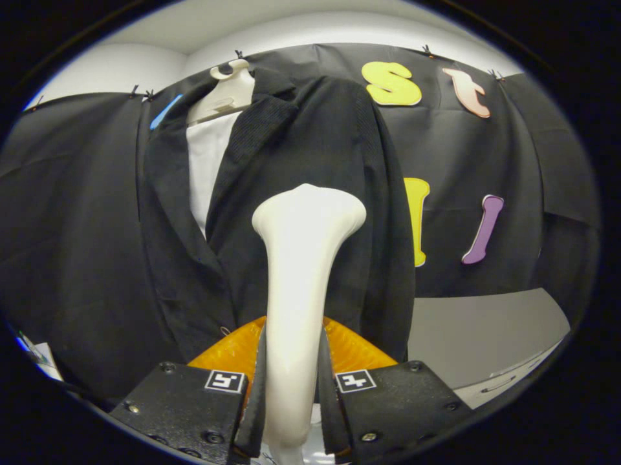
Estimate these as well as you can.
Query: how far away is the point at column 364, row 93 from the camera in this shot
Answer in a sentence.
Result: From the viewpoint of this photo, the point at column 364, row 93 is 0.209 meters away.
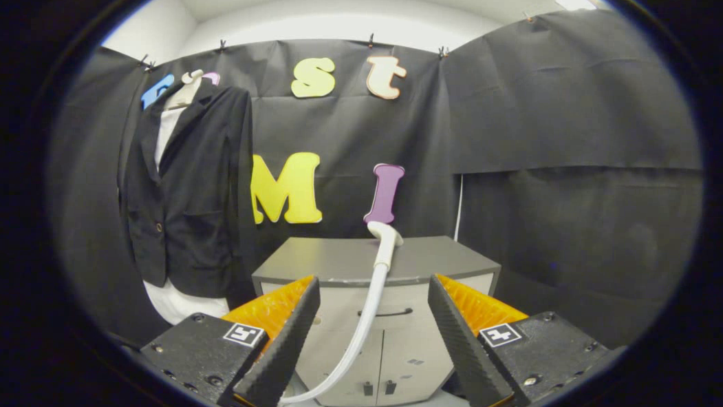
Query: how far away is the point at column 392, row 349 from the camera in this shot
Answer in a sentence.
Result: From the viewpoint of this photo, the point at column 392, row 349 is 0.405 meters away.
